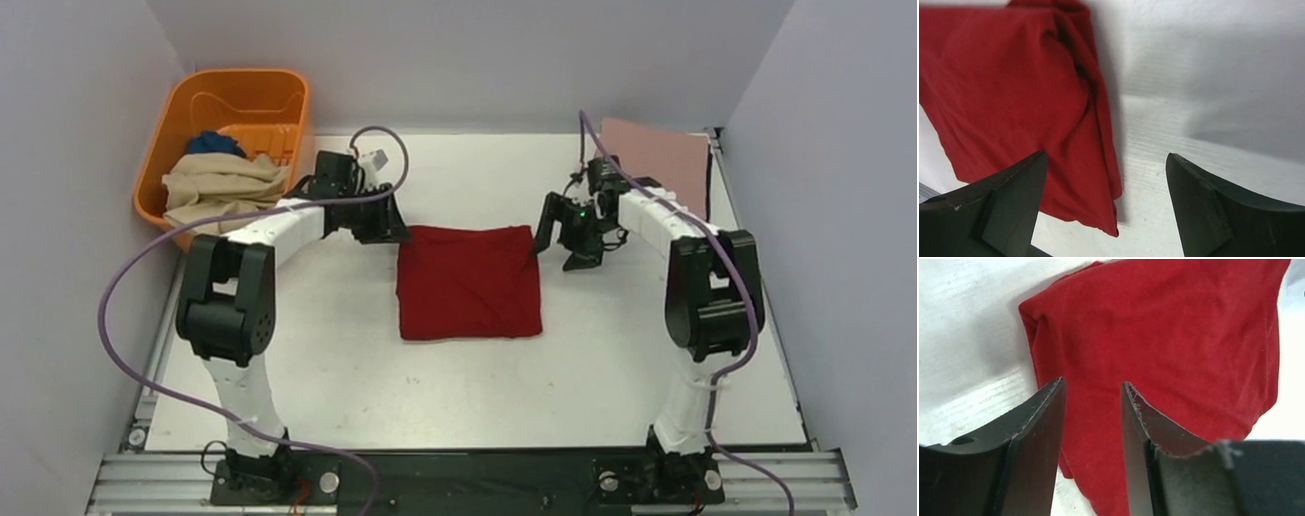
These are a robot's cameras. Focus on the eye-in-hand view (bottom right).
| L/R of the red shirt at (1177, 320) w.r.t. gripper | right |
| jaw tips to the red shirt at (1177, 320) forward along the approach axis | 3.5 in |
